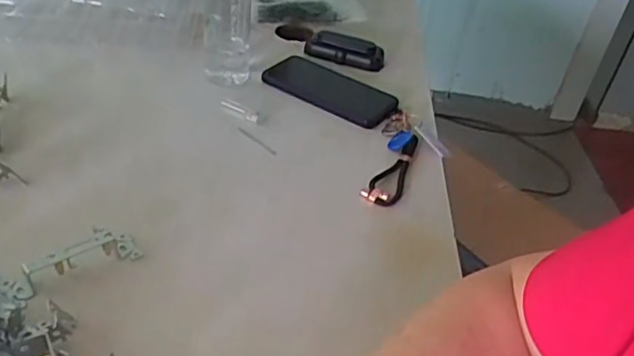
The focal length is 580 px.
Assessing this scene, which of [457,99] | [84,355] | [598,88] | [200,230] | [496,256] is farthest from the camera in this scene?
[457,99]

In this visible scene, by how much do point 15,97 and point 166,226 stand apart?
11.08 inches

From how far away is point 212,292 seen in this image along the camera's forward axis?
0.460 metres

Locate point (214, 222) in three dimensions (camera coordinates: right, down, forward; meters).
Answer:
(-0.094, 0.040, 0.533)

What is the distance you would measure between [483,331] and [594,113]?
6.976 ft

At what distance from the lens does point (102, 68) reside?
703 mm

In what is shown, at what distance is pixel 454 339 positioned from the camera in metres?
0.363

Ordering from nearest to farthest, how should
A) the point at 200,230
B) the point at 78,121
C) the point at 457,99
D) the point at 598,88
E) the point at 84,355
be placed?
the point at 84,355 < the point at 200,230 < the point at 78,121 < the point at 598,88 < the point at 457,99

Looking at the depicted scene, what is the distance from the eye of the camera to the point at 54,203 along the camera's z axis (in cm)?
52.7

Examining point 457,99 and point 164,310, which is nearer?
point 164,310

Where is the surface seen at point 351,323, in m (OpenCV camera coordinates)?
(0.027, 0.113, 0.454)

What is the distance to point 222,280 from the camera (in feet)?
1.546

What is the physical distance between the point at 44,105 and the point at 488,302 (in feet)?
1.715

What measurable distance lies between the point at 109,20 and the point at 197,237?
15.26 inches

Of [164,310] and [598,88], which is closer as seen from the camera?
[164,310]

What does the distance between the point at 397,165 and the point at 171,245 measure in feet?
0.852

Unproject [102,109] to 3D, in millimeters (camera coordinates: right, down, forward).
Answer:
(-244, -79, 664)

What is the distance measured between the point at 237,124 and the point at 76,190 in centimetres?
19.7

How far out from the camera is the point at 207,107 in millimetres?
686

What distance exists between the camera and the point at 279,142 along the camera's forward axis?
0.639 meters

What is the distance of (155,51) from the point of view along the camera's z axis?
2.495 ft

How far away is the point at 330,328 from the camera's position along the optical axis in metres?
0.449
